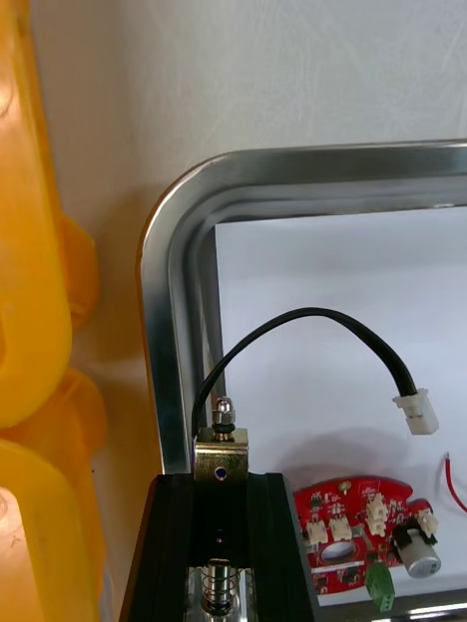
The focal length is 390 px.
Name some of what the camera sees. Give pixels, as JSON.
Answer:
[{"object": "white plug", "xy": [418, 410]}, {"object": "black cable", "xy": [313, 313]}]

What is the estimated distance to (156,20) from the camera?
0.446 ft

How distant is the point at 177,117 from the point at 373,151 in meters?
0.073

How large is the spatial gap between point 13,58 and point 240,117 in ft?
0.289

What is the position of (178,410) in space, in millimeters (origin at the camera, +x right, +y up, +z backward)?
(-20, -36, -144)

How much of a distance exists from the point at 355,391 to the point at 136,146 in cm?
14.1

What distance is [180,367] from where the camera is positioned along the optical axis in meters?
0.140

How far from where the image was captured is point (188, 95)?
14.4cm

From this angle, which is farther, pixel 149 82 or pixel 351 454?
pixel 351 454

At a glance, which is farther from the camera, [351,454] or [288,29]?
[351,454]

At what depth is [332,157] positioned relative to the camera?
125mm

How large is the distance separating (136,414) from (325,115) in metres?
0.149

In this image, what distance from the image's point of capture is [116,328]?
0.165 meters

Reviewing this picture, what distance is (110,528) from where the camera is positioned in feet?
0.629

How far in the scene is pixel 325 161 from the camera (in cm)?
12.5

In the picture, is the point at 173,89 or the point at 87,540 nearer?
the point at 87,540

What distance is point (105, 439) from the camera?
178 millimetres

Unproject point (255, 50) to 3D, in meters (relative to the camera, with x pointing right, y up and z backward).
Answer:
(0.008, 0.097, -0.142)
